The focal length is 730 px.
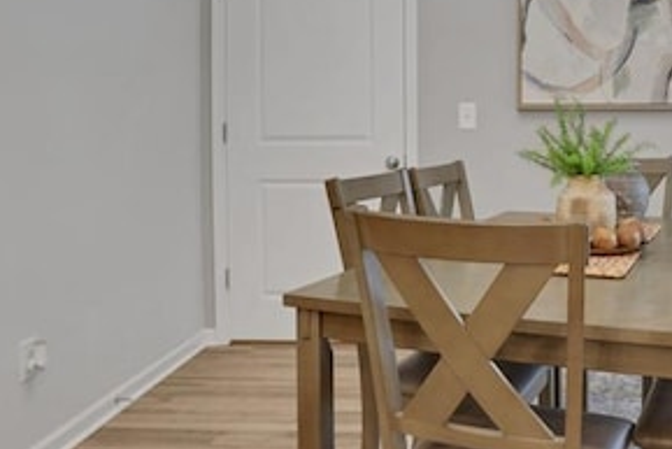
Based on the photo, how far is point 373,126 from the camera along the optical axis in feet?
11.8

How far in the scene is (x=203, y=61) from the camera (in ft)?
12.2

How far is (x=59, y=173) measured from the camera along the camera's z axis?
8.84 ft

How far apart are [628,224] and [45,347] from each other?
75.3 inches

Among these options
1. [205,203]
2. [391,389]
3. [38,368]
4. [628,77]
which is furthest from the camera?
[205,203]

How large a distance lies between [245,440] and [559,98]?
197cm

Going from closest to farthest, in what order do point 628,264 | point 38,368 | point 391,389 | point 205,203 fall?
point 391,389 < point 628,264 < point 38,368 < point 205,203

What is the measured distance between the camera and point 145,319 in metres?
3.33

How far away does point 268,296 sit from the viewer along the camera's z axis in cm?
381

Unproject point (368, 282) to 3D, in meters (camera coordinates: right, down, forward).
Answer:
(0.06, 0.10, 1.32)

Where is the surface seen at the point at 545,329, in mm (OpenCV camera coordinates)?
(369, 184, 1262)

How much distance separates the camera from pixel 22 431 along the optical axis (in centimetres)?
261

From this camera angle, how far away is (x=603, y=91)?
326 centimetres

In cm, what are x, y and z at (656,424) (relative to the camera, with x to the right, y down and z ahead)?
(65, 41, 143)

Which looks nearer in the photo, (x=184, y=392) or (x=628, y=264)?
(x=628, y=264)

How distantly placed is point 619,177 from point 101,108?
6.37 ft

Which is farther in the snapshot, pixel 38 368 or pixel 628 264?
pixel 38 368

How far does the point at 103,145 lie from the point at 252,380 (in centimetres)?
116

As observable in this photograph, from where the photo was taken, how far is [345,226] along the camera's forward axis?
132 cm

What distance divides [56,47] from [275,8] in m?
1.25

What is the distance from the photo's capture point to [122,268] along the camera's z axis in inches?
123

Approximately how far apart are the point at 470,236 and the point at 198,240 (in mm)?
2767
